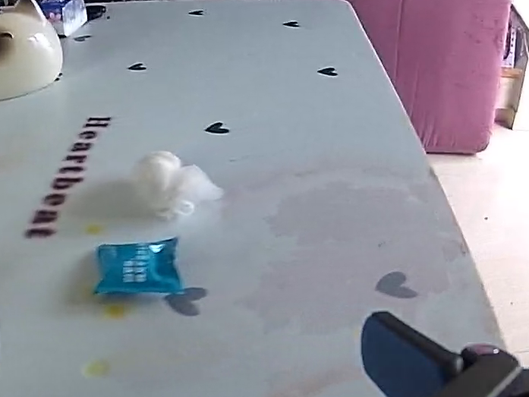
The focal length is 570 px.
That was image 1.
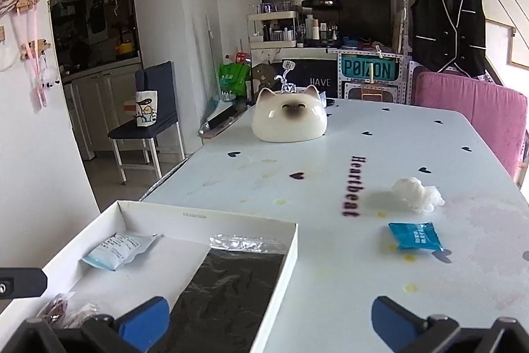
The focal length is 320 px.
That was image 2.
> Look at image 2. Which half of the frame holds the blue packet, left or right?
right
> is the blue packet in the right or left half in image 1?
left
